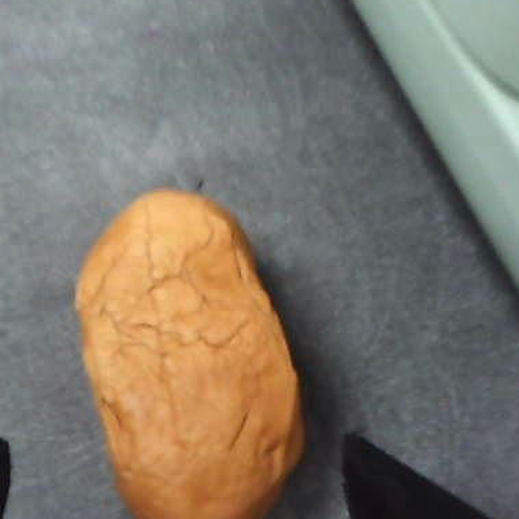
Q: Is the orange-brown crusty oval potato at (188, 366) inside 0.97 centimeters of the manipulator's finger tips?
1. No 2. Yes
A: 1
